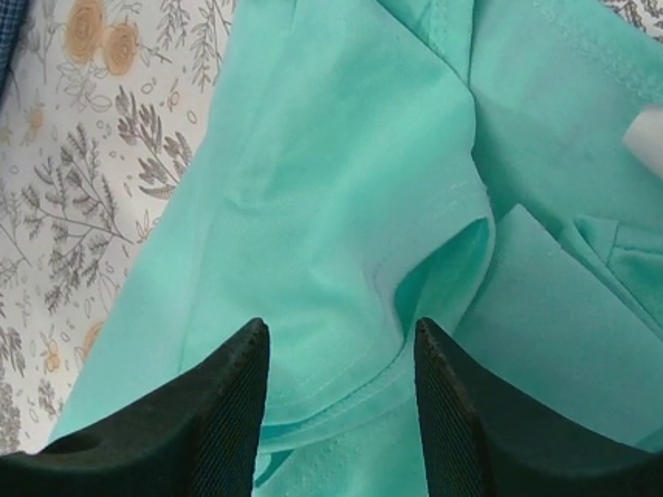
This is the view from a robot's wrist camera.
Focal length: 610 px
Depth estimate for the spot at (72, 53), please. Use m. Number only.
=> 0.346
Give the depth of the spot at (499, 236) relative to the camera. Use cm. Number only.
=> 15.9
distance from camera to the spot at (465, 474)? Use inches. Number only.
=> 3.2
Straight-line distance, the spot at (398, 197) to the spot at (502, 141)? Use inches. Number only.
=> 1.4
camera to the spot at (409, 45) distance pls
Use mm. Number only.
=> 191
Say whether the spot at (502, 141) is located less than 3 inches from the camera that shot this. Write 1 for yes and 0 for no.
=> 0
